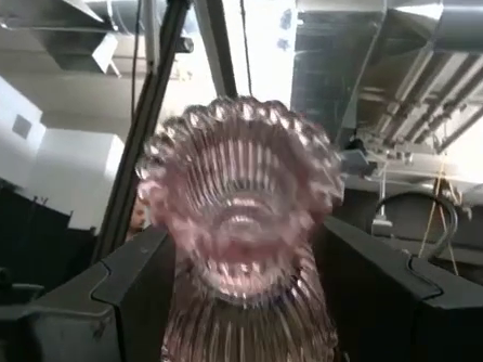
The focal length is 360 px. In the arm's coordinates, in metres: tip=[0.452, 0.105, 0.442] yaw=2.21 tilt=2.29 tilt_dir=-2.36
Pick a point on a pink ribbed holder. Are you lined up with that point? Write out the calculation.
Pink ribbed holder: pixel (239, 186)
Spot straight below the gripper: (248, 266)
Error right in the image: about -0.006 m
Error up in the image: about -0.006 m (measured in the arm's xy plane; from this camera angle, the point appears above the landing spot)
Image right, in the arm's axes = (cos(yaw), sin(yaw)) = (cos(2.21), sin(2.21)) = (-0.597, 0.803)
Image up, in the arm's axes = (-sin(yaw), cos(yaw)) = (-0.803, -0.597)
Move = error right * image right + error up * image up = -0.006 * (-0.597, 0.803) + (-0.006) * (-0.803, -0.597) = (0.008, -0.001) m
Target = tip + move = (0.452, 0.105) + (0.008, -0.001) = (0.460, 0.104) m
Distance to move = sqrt(0.008^2 + (-0.001)^2) = 0.008 m
Lined up (within 0.02 m)? 0.008 < 0.02, so yes
